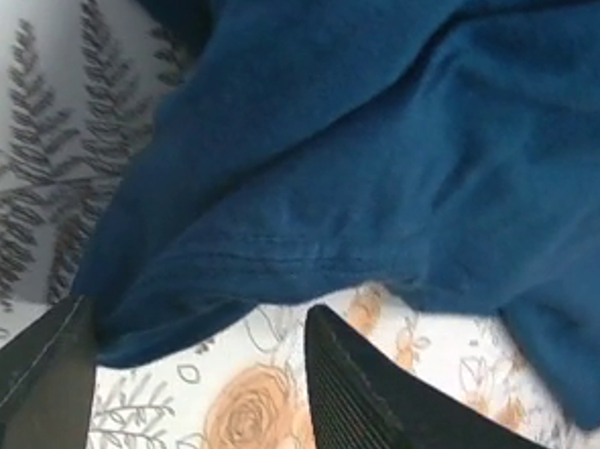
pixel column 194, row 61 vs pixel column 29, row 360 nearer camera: pixel column 29, row 360
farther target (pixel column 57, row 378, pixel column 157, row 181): pixel column 157, row 181
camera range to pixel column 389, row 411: 92 mm
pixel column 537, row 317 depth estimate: 363 mm
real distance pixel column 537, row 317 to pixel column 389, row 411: 287 mm
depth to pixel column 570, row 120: 175 mm
